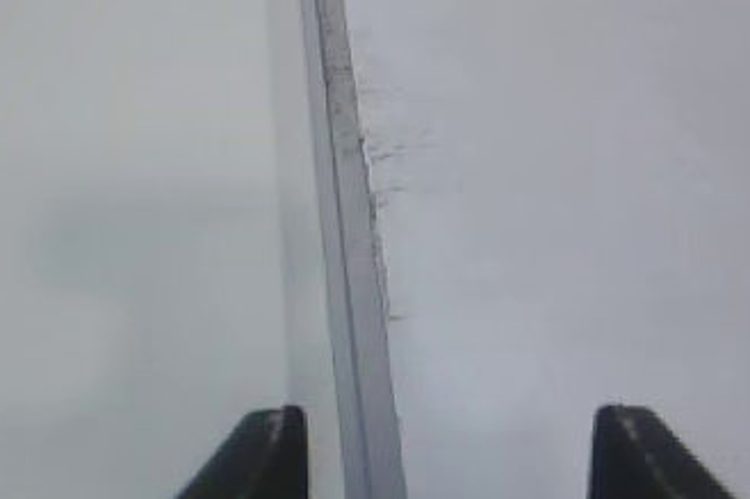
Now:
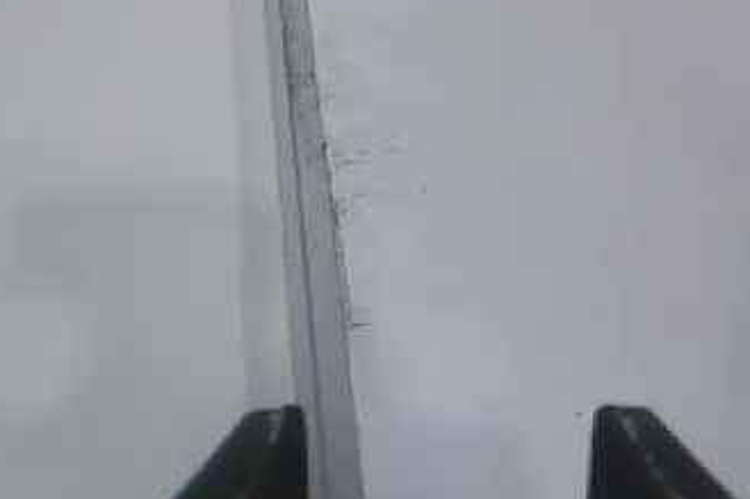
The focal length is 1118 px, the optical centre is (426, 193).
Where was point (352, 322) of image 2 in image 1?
[390, 315]
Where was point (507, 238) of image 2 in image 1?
[544, 231]
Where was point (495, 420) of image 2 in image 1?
[534, 413]
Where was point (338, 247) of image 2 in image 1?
[376, 241]
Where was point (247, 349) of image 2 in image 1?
[287, 343]
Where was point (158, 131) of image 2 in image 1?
[197, 126]
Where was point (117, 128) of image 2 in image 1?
[156, 124]
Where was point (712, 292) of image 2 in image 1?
out of view
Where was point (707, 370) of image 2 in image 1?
[747, 363]
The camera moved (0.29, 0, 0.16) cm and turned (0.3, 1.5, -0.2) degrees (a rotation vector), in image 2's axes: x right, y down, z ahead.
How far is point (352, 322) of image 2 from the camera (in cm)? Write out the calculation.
Match in image 1: (390, 315)
Lens distortion: small
With the camera's turn undone = (390, 315) rotated by (-0.3, -1.5, 0.2) degrees = (360, 321)
Disparity in x = 360 - 352 = 8 px, too small to triangulate
Depth: about 36.5 cm
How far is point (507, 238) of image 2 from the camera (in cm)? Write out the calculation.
Match in image 1: (544, 231)
Lens distortion: small
With the camera's turn undone = (544, 231) rotated by (-0.3, -1.5, 0.2) degrees = (514, 237)
Disparity in x = 514 - 507 = 7 px, too small to triangulate
Depth: about 38.5 cm
